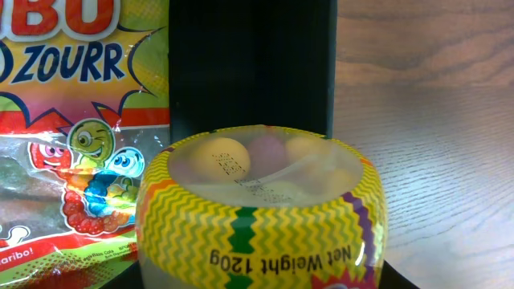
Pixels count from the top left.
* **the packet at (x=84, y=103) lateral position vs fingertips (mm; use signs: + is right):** -69
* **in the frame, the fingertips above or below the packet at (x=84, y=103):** below
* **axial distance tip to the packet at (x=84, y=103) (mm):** 30
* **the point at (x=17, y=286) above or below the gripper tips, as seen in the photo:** below
